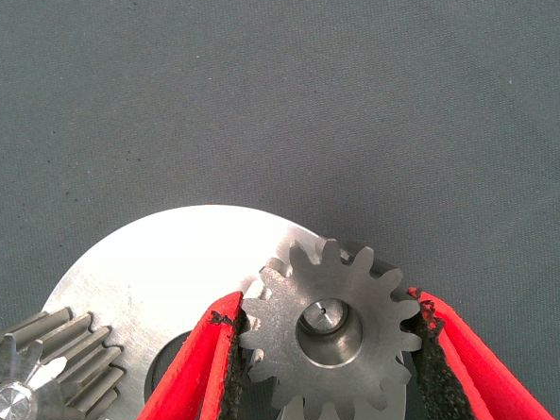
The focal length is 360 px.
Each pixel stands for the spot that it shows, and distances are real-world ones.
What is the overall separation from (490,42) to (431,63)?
0.02 metres

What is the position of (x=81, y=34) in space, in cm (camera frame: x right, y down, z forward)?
(-7.2, -6.3, 13.2)

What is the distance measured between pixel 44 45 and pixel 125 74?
1.21 inches

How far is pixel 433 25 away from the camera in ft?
0.42

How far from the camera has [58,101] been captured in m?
0.13

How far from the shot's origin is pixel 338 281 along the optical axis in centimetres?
7.8

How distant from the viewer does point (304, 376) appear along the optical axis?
0.261 ft

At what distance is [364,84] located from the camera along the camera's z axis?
13.0cm

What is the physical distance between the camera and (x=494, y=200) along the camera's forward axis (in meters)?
0.13

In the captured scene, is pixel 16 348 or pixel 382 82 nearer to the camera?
pixel 16 348

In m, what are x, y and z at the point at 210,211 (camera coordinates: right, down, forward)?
(-0.024, 0.001, 0.126)

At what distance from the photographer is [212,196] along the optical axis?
0.13 m

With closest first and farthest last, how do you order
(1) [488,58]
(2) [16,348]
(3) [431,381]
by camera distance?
(3) [431,381] < (2) [16,348] < (1) [488,58]

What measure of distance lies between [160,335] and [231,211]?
0.05 meters

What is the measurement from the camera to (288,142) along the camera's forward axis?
132 mm

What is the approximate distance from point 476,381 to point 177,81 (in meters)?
0.13

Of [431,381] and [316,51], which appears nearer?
[431,381]

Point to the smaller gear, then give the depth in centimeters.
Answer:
(330, 344), 8.7 centimeters

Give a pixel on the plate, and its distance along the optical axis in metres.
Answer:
(166, 260), 0.127 metres
